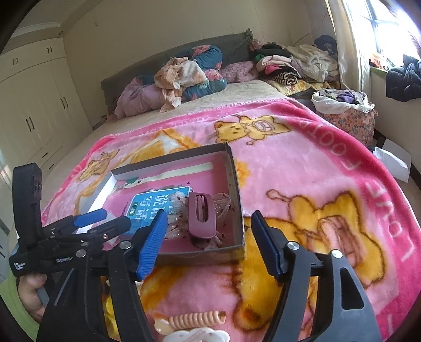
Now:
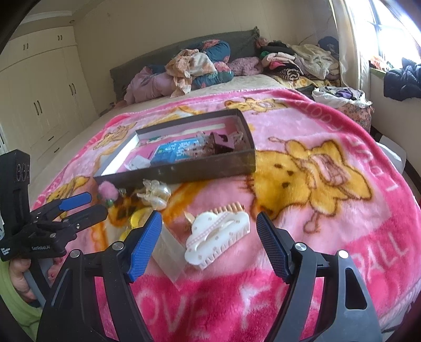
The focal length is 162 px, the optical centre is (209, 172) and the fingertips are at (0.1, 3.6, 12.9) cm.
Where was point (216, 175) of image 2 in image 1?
[193, 264]
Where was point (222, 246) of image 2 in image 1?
out of view
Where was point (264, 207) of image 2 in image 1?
[250, 311]
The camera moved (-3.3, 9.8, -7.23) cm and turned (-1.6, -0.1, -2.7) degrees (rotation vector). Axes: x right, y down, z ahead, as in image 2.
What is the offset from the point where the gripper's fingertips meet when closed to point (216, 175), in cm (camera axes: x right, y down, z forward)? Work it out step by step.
In image 1: (193, 264)
Lens distortion: too large to triangulate
Depth ≈ 24.2 cm
Right of the camera ≈ 1.0 cm
Down from the camera ≈ 0.3 cm
From the fingertips = (right, down, depth) - fingertips = (1.0, 0.3, 24.2) - (0.1, 3.6, 12.9) = (0.9, -3.3, 11.3) cm
If I closed now, would that point be between the fingertips? no
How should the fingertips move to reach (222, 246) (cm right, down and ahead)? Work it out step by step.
In image 1: out of view, so can't triangulate
Depth ≈ 14.6 cm
Right of the camera ≈ 1.3 cm
Down from the camera ≈ 7.2 cm
From the fingertips = (right, down, depth) - fingertips = (1.3, 7.2, 14.6) - (0.1, 3.6, 12.9) = (1.2, 3.6, 1.7) cm
If I closed now, would that point be between the fingertips? no
